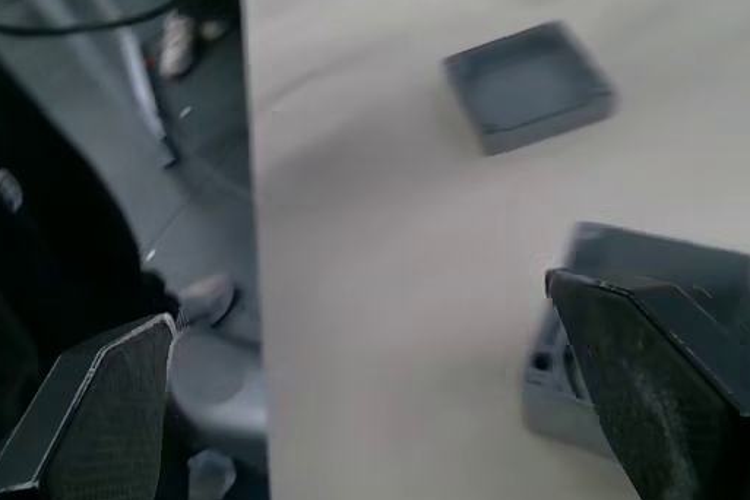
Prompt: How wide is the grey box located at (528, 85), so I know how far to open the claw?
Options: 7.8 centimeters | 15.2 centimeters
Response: 7.8 centimeters

